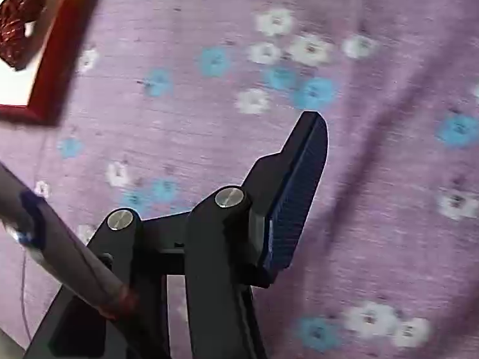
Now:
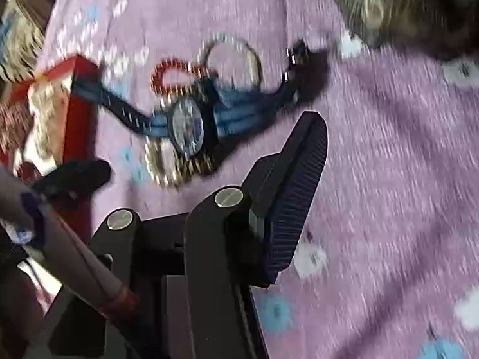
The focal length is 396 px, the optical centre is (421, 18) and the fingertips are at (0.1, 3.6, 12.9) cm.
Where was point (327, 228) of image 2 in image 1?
[379, 24]
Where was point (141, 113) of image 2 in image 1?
out of view
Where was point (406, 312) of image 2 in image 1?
[436, 91]
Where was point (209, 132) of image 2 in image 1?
out of view
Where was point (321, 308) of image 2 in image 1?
[366, 83]
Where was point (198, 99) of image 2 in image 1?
out of view
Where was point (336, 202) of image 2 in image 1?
[389, 10]
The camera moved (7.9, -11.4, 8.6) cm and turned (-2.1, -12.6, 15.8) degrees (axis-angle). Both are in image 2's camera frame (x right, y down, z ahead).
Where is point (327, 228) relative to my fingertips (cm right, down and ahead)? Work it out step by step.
Same point in image 1: (379, 24)
Lens distortion: too large to triangulate
Depth ≈ 17.8 cm
Right of the camera ≈ -4.8 cm
Down from the camera ≈ 10.8 cm
Offset = (right, down, depth) - fingertips = (-4.8, 10.8, 17.8) - (0.1, 3.6, 12.9) = (-4.9, 7.2, 4.9) cm
Between the fingers? no
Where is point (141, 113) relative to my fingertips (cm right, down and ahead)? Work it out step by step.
Same point in image 1: out of view, so can't triangulate
Depth ≈ 22.4 cm
Right of the camera ≈ -20.0 cm
Down from the camera ≈ 6.8 cm
Offset = (right, down, depth) - fingertips = (-20.0, 6.8, 22.4) - (0.1, 3.6, 12.9) = (-20.1, 3.2, 9.5) cm
Between the fingers? no
